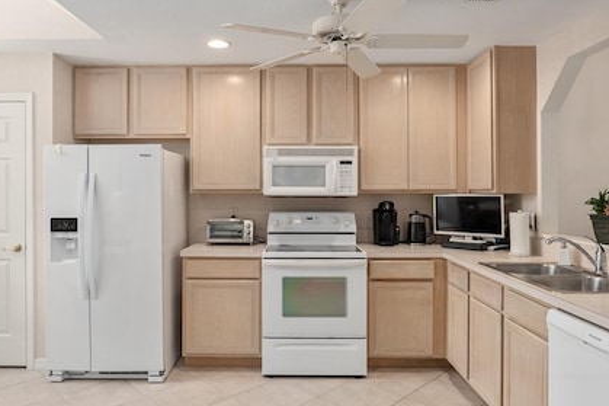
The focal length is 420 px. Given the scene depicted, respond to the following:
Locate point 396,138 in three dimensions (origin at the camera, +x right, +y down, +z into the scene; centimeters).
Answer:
(76, -54, 354)

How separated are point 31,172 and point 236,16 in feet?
6.67

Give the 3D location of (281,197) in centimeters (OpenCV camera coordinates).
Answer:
(-22, -6, 381)

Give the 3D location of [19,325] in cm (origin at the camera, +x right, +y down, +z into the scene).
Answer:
(-222, 95, 316)

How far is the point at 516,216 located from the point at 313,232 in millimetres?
1541

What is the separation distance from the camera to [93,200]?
291cm

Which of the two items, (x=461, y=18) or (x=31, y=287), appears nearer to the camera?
(x=461, y=18)

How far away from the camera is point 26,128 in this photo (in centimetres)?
311

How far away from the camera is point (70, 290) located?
116 inches

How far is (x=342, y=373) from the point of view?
3083mm

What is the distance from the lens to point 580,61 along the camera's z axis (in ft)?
9.10

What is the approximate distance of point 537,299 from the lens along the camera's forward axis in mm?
2045

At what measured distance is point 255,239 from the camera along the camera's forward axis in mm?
3797

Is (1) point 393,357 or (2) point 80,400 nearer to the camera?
(2) point 80,400

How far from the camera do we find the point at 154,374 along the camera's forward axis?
118 inches

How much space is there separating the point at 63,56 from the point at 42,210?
1222 mm

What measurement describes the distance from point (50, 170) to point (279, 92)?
1866mm

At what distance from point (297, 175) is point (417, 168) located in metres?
1.02

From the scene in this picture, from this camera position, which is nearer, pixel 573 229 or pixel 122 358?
pixel 122 358

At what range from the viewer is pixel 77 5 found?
2.26 metres

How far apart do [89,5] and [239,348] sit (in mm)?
2506
